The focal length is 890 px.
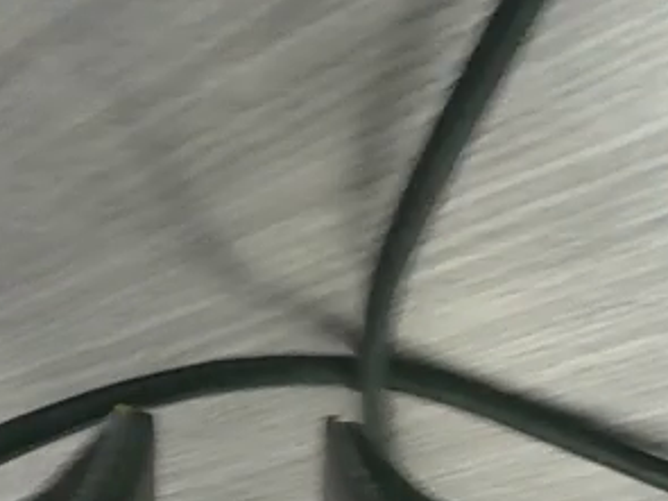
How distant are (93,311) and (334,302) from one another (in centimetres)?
5.1

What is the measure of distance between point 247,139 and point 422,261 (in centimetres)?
3.9

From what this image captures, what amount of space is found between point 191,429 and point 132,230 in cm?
5.3

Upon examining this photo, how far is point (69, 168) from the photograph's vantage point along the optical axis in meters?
0.164

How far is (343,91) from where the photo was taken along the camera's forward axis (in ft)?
0.494

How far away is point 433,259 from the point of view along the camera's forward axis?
6.55 inches

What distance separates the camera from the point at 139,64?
151mm

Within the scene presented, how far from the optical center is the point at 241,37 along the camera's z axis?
147 millimetres

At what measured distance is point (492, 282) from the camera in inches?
6.59

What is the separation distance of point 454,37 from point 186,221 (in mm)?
59

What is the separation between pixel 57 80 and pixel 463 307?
0.085 metres

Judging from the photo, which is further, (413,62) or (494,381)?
(494,381)

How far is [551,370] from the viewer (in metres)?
0.177

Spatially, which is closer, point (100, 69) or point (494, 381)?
point (100, 69)

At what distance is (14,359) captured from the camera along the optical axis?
0.192 meters

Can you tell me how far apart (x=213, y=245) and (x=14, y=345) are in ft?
0.182

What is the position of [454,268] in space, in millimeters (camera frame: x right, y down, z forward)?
(22, 4, 167)

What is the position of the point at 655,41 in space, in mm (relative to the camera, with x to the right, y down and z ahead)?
(48, -31, 141)

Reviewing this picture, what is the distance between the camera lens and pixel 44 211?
0.170m

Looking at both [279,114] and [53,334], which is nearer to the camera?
[279,114]

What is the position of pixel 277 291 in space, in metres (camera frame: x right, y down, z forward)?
(-0.011, 0.008, 0.174)
